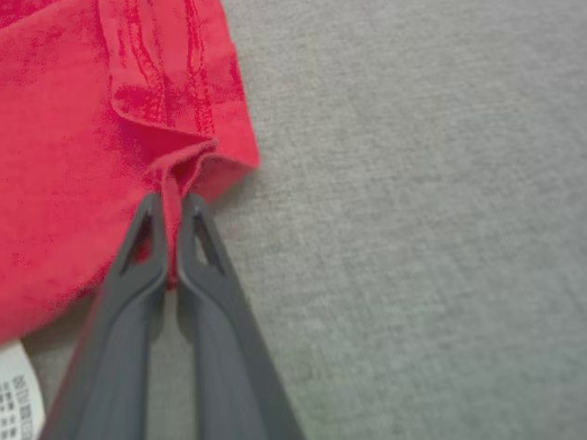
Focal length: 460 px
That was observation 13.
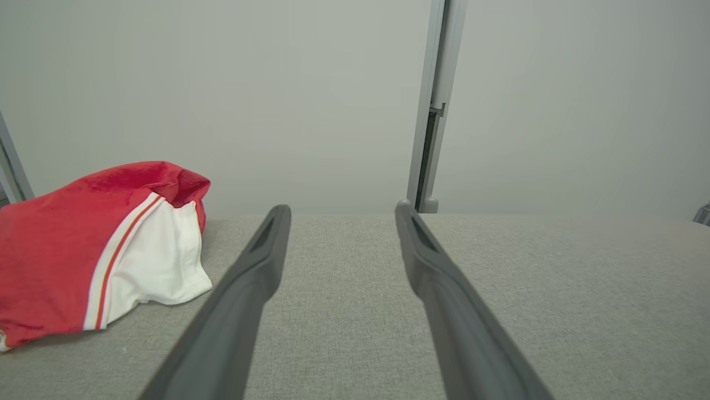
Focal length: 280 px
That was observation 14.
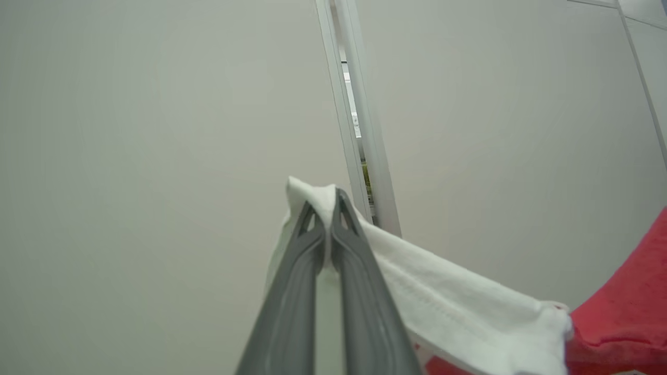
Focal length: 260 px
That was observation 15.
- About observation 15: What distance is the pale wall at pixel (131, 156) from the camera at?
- Around 36 cm.
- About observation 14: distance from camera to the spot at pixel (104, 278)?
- Close to 26 cm.
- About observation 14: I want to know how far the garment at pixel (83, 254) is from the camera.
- Approximately 26 cm.
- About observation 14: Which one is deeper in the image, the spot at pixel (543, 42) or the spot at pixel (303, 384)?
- The spot at pixel (543, 42) is more distant.
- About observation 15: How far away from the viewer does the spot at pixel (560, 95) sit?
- 54 cm, roughly.
